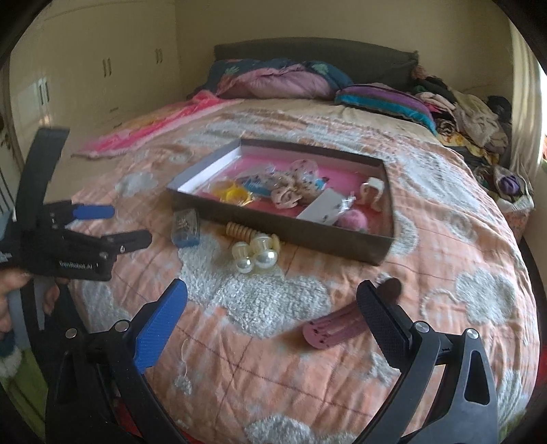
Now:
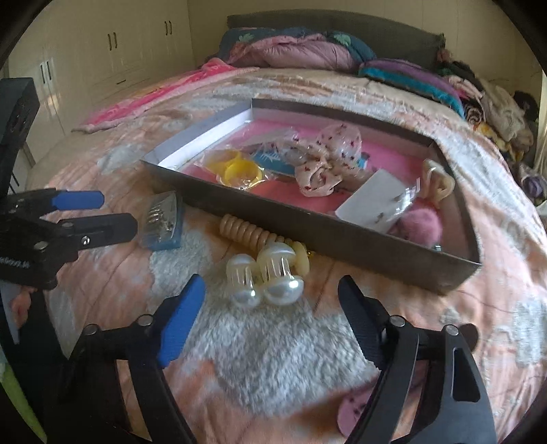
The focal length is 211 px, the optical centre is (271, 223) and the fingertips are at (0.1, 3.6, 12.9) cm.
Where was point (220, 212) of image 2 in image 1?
[225, 221]
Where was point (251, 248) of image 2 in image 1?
[246, 240]
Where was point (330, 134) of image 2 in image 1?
[296, 166]
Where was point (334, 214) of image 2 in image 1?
[296, 218]
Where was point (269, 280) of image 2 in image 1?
[257, 252]
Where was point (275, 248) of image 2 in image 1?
[259, 236]
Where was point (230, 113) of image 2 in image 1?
[224, 151]
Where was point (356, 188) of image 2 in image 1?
[311, 202]
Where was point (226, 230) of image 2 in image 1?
[230, 231]
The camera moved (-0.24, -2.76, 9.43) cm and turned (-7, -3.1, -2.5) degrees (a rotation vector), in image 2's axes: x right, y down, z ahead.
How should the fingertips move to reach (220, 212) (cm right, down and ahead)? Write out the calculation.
In image 1: (225, 221)
Lens distortion: small
Without the rotation = (225, 221) rotated by (7, 3.1, 2.5) degrees = (237, 193)
Parallax in y = 193 - 212 = -19 px
Pixels from centre = 193 - 223 = -30 px
Depth = (focal length · move down - pixels from centre · move ahead) / parallax = (211 · (-2.76) - (-30) · 9.43) / (-19) = (-582.36 - (-282.9)) / (-19) = -299.46 / (-19) = 15.8 cm
Right of the camera = (x - centre x) · depth / focal length = (220 - 271) · 15.8 / 211 = -3.8 cm
Down from the camera = (y - centre y) · depth / focal length = (212 - 223) · 15.8 / 211 = -0.8 cm
From the fingertips = (right, down, depth) - fingertips = (-3.8, -0.8, 15.8) - (0.1, 3.6, 12.9) = (-3.9, -4.4, 2.9) cm
Would closing now pinch that exact spot? no
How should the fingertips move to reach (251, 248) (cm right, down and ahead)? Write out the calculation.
In image 1: (246, 240)
Lens distortion: small
Without the rotation = (246, 240) rotated by (7, 3.1, 2.5) degrees = (257, 213)
Parallax in y = 213 - 248 = -35 px
Pixels from centre = 213 - 223 = -10 px
Depth = (focal length · move down - pixels from centre · move ahead) / parallax = (211 · (-2.76) - (-10) · 9.43) / (-35) = (-582.36 - (-94.3)) / (-35) = -488.06 / (-35) = 13.9 cm
Right of the camera = (x - centre x) · depth / focal length = (251 - 271) · 13.9 / 211 = -1.3 cm
Down from the camera = (y - centre y) · depth / focal length = (248 - 223) · 13.9 / 211 = 1.6 cm
From the fingertips = (right, down, depth) - fingertips = (-1.3, 1.6, 13.9) - (0.1, 3.6, 12.9) = (-1.4, -2.0, 1.0) cm
Would closing now pinch that exact spot? maybe
